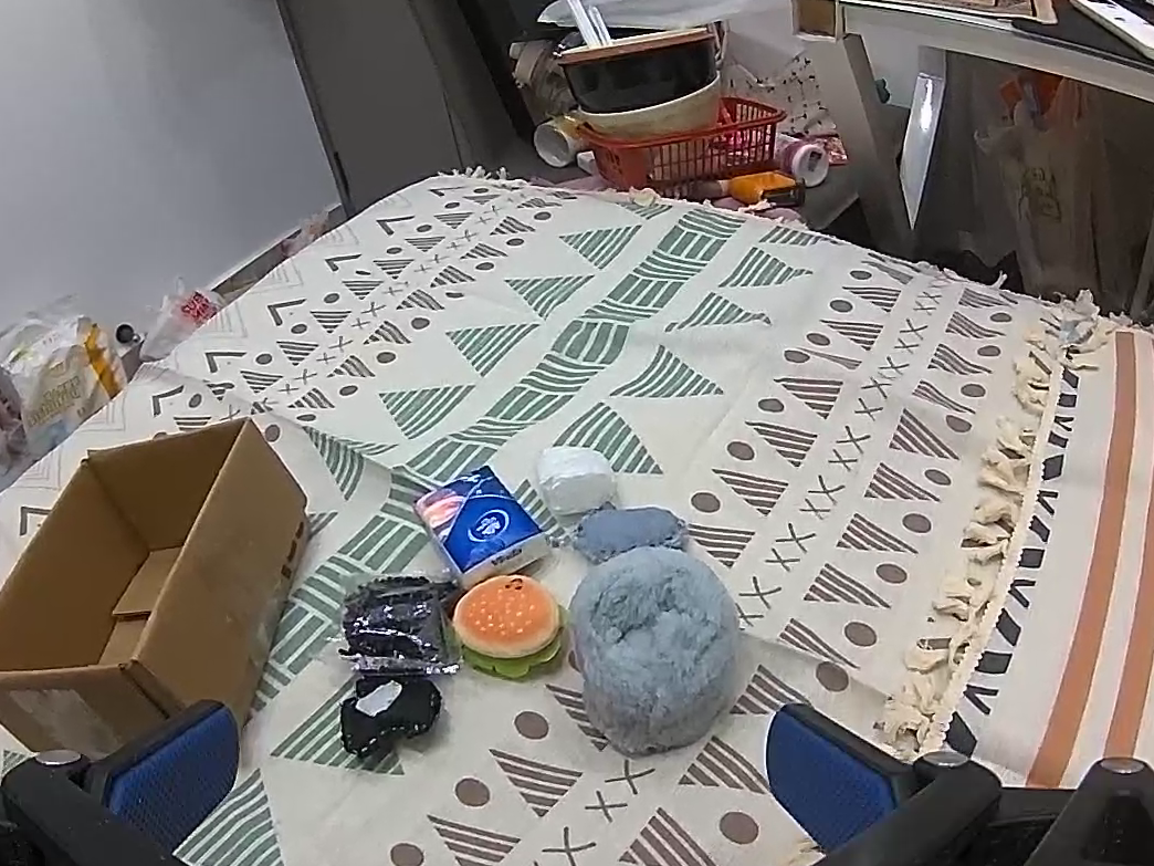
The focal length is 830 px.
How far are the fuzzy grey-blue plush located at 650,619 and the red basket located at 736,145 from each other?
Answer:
approx 60.2 centimeters
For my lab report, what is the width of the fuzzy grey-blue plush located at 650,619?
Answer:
7.3 centimeters wide.
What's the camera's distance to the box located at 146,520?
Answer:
56.3 centimeters or so.
